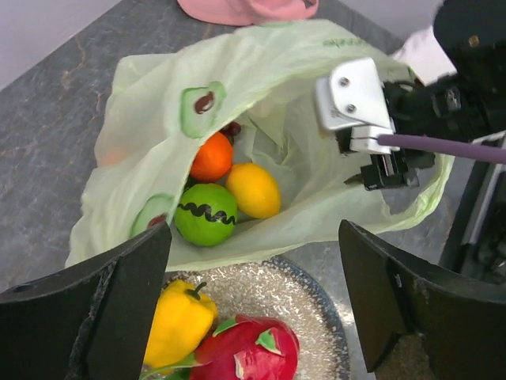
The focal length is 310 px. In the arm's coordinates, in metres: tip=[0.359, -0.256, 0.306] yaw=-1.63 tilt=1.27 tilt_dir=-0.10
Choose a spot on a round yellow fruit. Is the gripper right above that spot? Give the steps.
Round yellow fruit: pixel (254, 188)
Spot straight below the gripper: (228, 285)
Offset right in the picture ~ 0.028 m
Offset up in the picture ~ 0.120 m
Picture right, in the arm's axes = (cos(yaw), sin(yaw)) = (cos(-1.63), sin(-1.63)) = (-0.059, -0.998)
Picture up, in the arm's axes = (-sin(yaw), cos(yaw)) = (0.998, -0.059)
Move = offset right * picture right + offset up * picture up = 0.028 * (-0.059, -0.998) + 0.120 * (0.998, -0.059) = (0.118, -0.035) m
Target = tip + move = (0.359, -0.256) + (0.118, -0.035) = (0.477, -0.291) m
Distance to move = sqrt(0.118**2 + (-0.035)**2) = 0.123 m
Lined up (within 0.02 m)? 0.123 >= 0.02, so no
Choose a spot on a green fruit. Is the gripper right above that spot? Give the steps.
Green fruit: pixel (206, 213)
Spot straight below the gripper: (228, 285)
Offset right in the picture ~ -0.032 m
Offset up in the picture ~ 0.075 m
Picture right, in the arm's axes = (cos(yaw), sin(yaw)) = (cos(-1.63), sin(-1.63)) = (-0.059, -0.998)
Picture up, in the arm's axes = (-sin(yaw), cos(yaw)) = (0.998, -0.059)
Move = offset right * picture right + offset up * picture up = -0.032 * (-0.059, -0.998) + 0.075 * (0.998, -0.059) = (0.077, 0.028) m
Target = tip + move = (0.359, -0.256) + (0.077, 0.028) = (0.436, -0.228) m
Distance to move = sqrt(0.077**2 + 0.028**2) = 0.082 m
Lined up (within 0.02 m)? 0.082 >= 0.02, so no
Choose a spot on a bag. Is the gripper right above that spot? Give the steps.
Bag: pixel (261, 70)
Spot straight below the gripper: (228, 285)
Offset right in the picture ~ 0.012 m
Offset up in the picture ~ 0.144 m
Picture right, in the arm's axes = (cos(yaw), sin(yaw)) = (cos(-1.63), sin(-1.63)) = (-0.059, -0.998)
Picture up, in the arm's axes = (-sin(yaw), cos(yaw)) = (0.998, -0.059)
Move = offset right * picture right + offset up * picture up = 0.012 * (-0.059, -0.998) + 0.144 * (0.998, -0.059) = (0.143, -0.020) m
Target = tip + move = (0.359, -0.256) + (0.143, -0.020) = (0.502, -0.276) m
Distance to move = sqrt(0.143**2 + (-0.020)**2) = 0.144 m
Lined up (within 0.02 m)? 0.144 >= 0.02, so no
